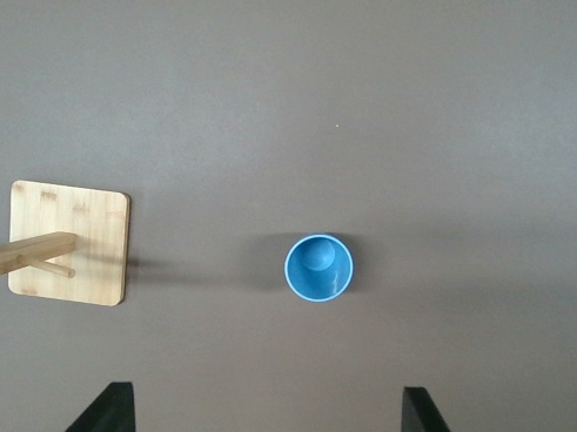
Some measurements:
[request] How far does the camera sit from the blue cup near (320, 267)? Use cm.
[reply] 62.8 cm
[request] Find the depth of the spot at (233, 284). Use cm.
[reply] 63.9 cm
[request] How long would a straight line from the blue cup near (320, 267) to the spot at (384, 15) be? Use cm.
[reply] 34.2 cm
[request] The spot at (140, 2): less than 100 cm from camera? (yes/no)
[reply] Yes
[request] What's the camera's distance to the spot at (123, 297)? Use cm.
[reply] 64.7 cm
